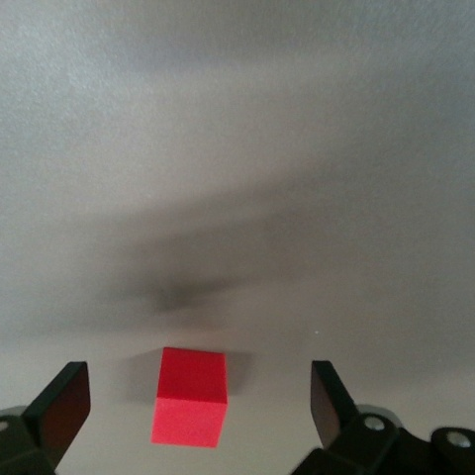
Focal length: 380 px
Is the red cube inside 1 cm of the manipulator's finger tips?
no
